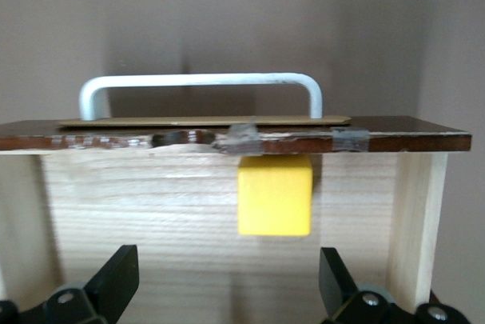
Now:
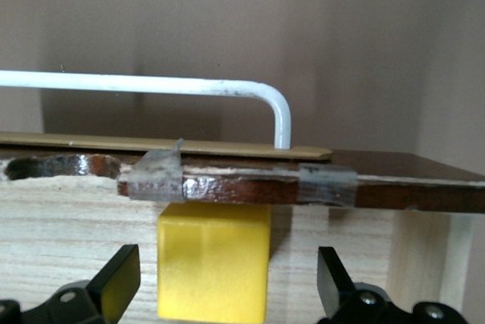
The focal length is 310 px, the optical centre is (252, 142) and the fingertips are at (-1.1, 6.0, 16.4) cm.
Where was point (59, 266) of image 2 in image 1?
[154, 212]
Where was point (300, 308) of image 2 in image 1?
[329, 232]
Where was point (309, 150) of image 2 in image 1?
[335, 118]
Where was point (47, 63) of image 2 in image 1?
[109, 59]
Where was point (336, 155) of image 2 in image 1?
[354, 120]
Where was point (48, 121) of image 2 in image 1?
[114, 106]
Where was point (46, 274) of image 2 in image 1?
[146, 218]
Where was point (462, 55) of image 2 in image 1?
[454, 34]
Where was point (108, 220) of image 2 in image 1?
[188, 177]
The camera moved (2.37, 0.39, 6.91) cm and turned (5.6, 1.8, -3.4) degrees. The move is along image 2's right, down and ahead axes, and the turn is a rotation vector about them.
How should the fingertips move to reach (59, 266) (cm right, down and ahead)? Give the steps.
Same point in image 1: (154, 212)
Lens distortion: small
Without the rotation = (154, 212) rotated by (-5.6, -1.8, 3.4) degrees = (135, 239)
Shift in x = 135 − 59 = 76 px
Pixels from centre = 135 − 252 = -117 px
Depth = (focal length × move right − pixels from centre × move ahead) ÷ shift = (310 × 2.37 − (-117) × 6.91) ÷ 76 = (734.7 − (-808.47)) ÷ 76 = 1543.17 ÷ 76 = 20.3 cm
Right of the camera ≈ -12.8 cm
Down from the camera ≈ 8.3 cm
From the fingertips = (right, down, depth) − fingertips = (-12.8, 8.3, 20.3) − (-1.1, 6.0, 16.4) = (-11.7, 2.3, 3.9) cm
Would closing now pinch that exact spot? no
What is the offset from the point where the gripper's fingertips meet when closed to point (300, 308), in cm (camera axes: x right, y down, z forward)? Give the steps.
Same point in image 1: (329, 232)
Lens distortion: small
Without the rotation = (329, 232) rotated by (-5.6, -1.8, 3.4) degrees = (315, 269)
Shift in y = 269 − 308 = -39 px
Pixels from centre = 269 − 142 = 127 px
Depth = (focal length × move down − pixels from centre × move ahead) ÷ shift = (310 × 0.39 − 127 × 6.91) ÷ (-39) = (120.9 − 877.57) ÷ (-39) = -756.67 ÷ (-39) = 19.4 cm
Right of the camera = (x − centre x) × depth ÷ focal length = (300 − 252) × 19.4 ÷ 310 = 3.0 cm
Down from the camera = (y − centre y) × depth ÷ focal length = (308 − 142) × 19.4 ÷ 310 = 10.4 cm
From the fingertips = (right, down, depth) − fingertips = (3.0, 10.4, 19.4) − (-1.1, 6.0, 16.4) = (4.1, 4.4, 3.0) cm
Would closing now pinch that exact spot? no
